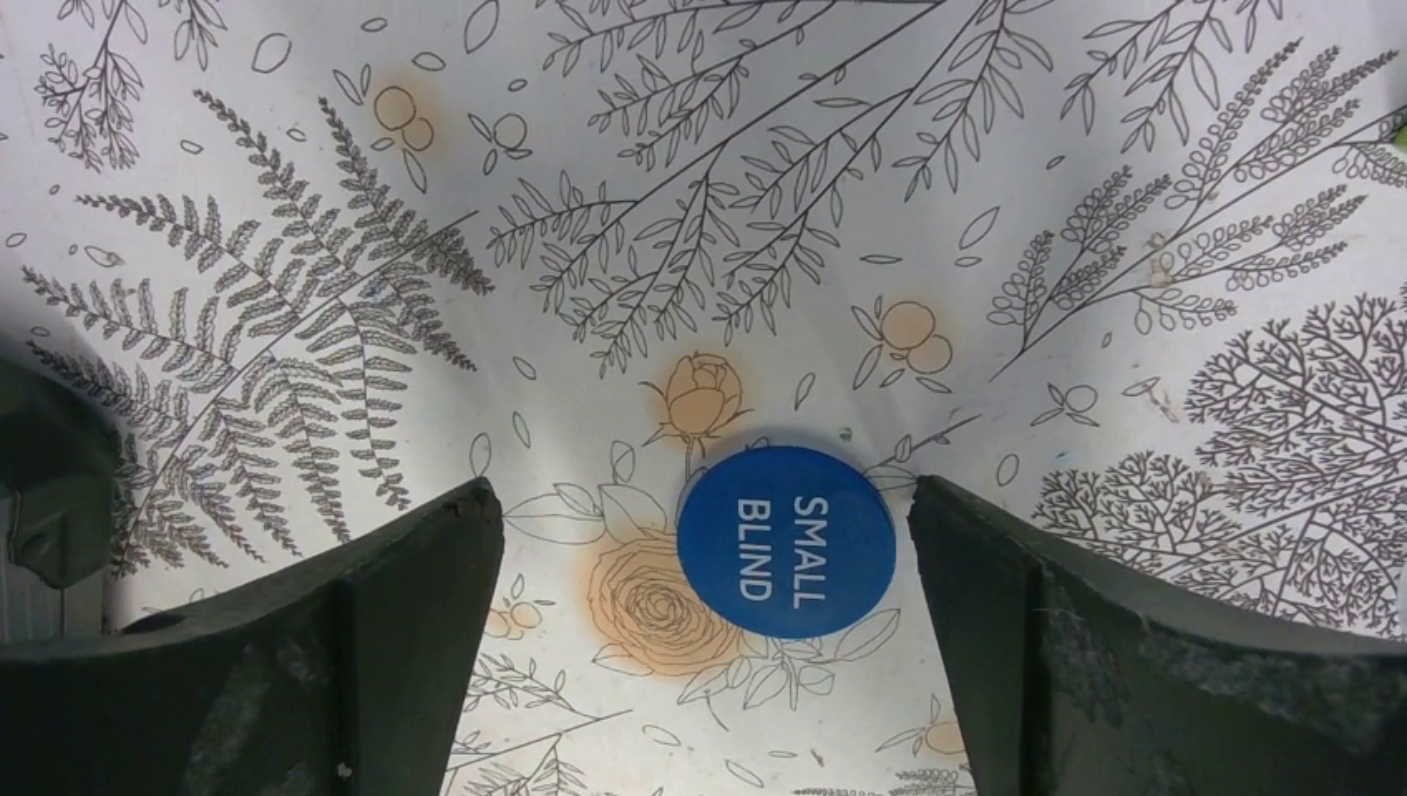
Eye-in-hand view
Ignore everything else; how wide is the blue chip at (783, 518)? The blue chip at (783, 518) measures 1.9 inches across.
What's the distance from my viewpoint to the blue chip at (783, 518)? The blue chip at (783, 518) lies at roughly 6.1 inches from the camera.
